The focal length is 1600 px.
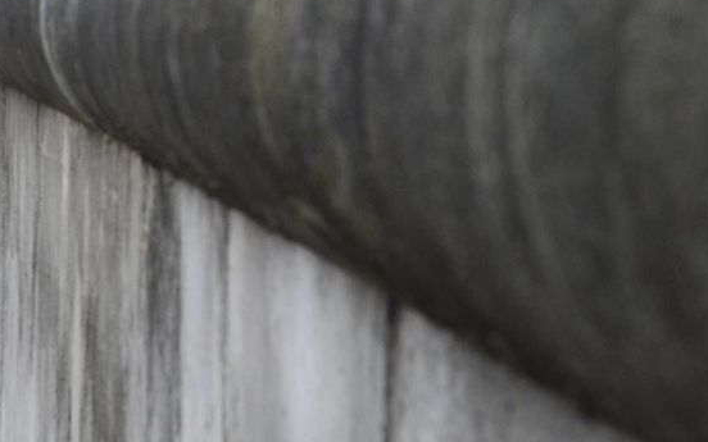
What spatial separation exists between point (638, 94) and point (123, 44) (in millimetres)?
933

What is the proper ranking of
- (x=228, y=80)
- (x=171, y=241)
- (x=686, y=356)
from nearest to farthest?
(x=686, y=356) < (x=228, y=80) < (x=171, y=241)

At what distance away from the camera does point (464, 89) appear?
0.62 metres

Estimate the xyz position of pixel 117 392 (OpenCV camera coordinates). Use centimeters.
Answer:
(-27, 20, 185)

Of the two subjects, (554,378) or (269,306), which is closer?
(554,378)

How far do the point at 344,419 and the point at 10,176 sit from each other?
1.86 m

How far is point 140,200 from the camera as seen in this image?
67.5 inches

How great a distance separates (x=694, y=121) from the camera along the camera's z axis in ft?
1.47

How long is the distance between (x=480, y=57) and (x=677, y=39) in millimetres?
156

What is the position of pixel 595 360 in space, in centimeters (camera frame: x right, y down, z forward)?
(9, 5, 61)

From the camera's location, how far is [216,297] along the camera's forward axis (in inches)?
56.5

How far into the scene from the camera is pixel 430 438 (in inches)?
38.1

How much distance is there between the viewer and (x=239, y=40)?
989 millimetres

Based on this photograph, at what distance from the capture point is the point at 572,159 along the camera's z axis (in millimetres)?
533

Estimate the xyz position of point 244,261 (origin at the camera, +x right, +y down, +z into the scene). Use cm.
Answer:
(-9, 3, 135)

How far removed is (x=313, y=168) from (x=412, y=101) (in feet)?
0.72

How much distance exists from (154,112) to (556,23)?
2.65 feet

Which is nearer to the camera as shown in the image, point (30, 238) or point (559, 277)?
point (559, 277)

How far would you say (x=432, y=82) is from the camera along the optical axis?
2.13 feet

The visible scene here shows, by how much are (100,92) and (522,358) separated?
880mm

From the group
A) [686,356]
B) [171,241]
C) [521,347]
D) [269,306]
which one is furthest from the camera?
[171,241]

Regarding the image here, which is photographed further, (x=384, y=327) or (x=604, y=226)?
(x=384, y=327)

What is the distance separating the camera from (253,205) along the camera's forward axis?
3.82 ft
